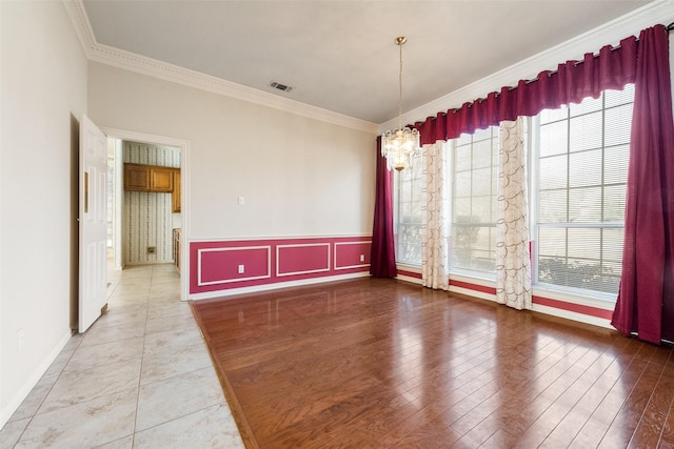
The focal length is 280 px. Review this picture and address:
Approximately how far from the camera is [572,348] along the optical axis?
241 centimetres

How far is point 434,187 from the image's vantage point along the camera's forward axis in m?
4.42

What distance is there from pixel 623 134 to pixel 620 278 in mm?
1472

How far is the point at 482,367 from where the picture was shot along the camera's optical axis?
2.10 metres

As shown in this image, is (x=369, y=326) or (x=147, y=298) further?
(x=147, y=298)

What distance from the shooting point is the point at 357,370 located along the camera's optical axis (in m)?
2.05

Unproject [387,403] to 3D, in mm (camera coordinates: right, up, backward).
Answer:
(306, -1094, -1684)

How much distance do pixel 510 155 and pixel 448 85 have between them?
53.7 inches

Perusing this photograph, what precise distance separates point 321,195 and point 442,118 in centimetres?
234

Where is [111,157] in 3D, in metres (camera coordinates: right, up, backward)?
(-4.93, 1.47, -6.01)

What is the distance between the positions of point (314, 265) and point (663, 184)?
4.23 m

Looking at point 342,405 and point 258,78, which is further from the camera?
point 258,78

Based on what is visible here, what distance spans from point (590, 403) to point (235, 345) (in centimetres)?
257

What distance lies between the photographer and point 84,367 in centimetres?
204

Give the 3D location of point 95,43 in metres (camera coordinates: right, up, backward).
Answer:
(-2.67, 2.00, -3.05)

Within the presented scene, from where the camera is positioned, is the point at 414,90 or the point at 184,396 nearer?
the point at 184,396

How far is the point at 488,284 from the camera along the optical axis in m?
3.88

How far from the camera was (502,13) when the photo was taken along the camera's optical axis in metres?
2.59

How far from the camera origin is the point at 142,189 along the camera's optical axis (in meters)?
6.35

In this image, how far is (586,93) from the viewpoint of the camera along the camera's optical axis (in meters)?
2.89

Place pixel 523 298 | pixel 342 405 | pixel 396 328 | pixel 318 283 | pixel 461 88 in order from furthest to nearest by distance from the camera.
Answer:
pixel 318 283 > pixel 461 88 > pixel 523 298 > pixel 396 328 > pixel 342 405

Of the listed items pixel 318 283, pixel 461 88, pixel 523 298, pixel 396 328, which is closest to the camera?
pixel 396 328

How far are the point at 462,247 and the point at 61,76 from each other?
16.4 ft
